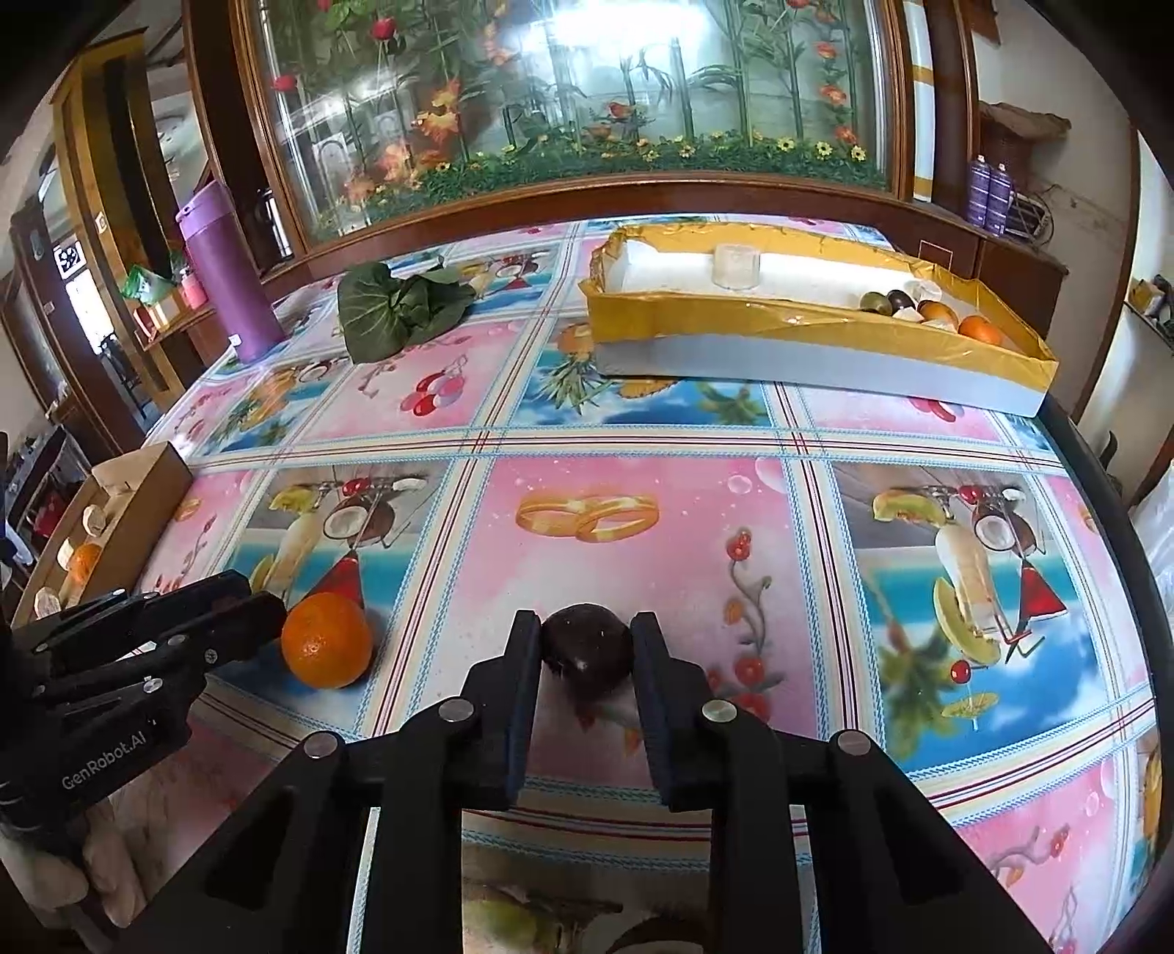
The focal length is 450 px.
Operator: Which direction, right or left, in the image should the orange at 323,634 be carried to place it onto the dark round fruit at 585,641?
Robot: right
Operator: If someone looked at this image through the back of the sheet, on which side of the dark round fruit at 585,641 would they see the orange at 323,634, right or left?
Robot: right
